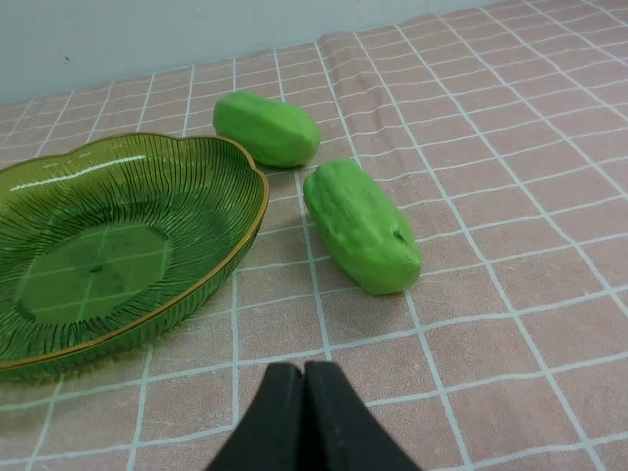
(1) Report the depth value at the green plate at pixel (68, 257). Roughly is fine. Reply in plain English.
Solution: I'd estimate 431 mm.
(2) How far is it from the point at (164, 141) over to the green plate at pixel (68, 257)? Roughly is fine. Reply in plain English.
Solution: About 114 mm.
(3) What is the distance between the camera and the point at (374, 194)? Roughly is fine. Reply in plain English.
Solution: Its depth is about 354 mm.
